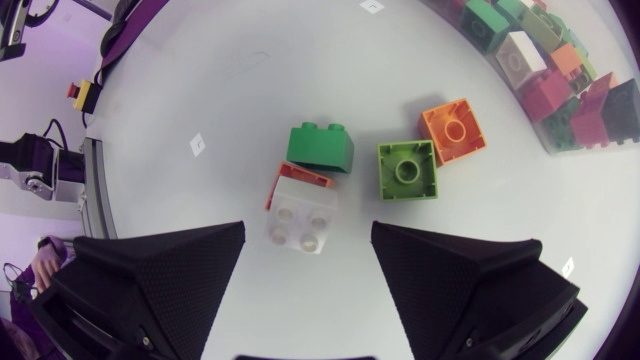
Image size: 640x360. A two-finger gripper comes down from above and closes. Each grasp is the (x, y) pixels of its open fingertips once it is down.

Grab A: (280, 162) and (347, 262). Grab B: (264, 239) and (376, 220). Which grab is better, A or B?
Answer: B

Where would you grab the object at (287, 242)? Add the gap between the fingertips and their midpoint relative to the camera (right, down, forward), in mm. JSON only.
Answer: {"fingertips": [[266, 205], [368, 215]], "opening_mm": 62, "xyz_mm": [2, 24, 130]}

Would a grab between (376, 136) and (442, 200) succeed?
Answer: Yes

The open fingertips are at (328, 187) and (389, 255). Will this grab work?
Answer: No

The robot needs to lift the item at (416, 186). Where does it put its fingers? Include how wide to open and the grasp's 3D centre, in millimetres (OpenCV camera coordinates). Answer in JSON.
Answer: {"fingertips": [[394, 118], [455, 188]], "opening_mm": 58, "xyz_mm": [69, -10, 125]}

